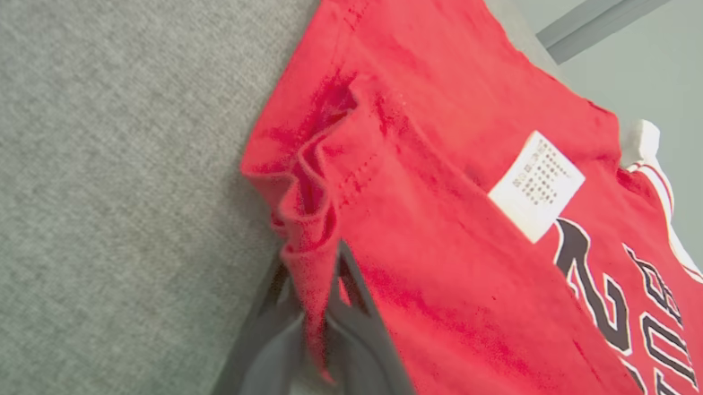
Operator: Check if point [416, 297] is closer to camera than point [342, 2]. Answer yes or no.
Robot: Yes
Operator: Does the camera see the label at pixel [536, 185] from a shorter distance than point [5, 110]? Answer yes or no.
Robot: No
Operator: the camera and point [4, 78] more than 200 millimeters apart? Answer yes or no.
Robot: No
Operator: Guess how far point [558, 376] is from the lens. (in millimeters) Tell me briefly.
Robot: Somewhere near 157 millimeters.
Operator: Quick check: how far is the label at pixel [536, 185] from point [416, 297], in millimeters? Tell me briefly.
Robot: Approximately 63 millimeters.
Operator: Between point [182, 121] and point [576, 155], what's closest to the camera? Tell me briefly.
Robot: Going with point [182, 121].
Operator: Kindly provide the distance between point [576, 155] and point [5, 110]. (in millimeters) Tell me briefly.
Robot: 265 millimeters or so.
